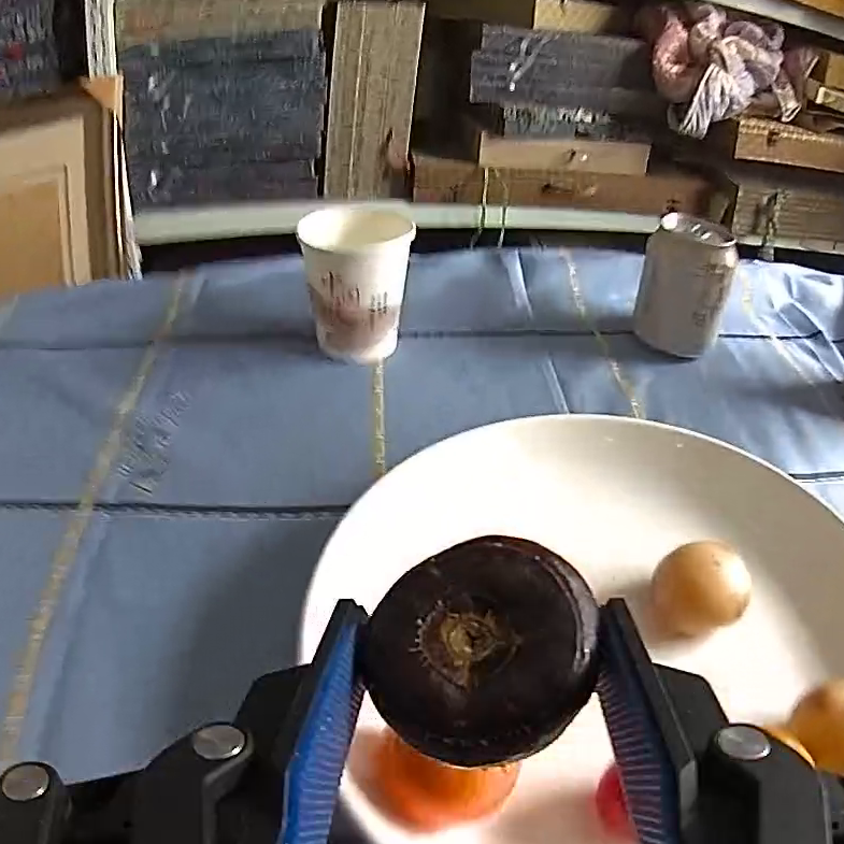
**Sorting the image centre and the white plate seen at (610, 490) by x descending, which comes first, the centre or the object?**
The object

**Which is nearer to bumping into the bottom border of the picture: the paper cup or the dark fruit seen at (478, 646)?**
The dark fruit

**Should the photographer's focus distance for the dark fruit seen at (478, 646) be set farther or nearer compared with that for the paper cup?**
Nearer

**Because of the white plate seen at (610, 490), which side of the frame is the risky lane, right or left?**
Right

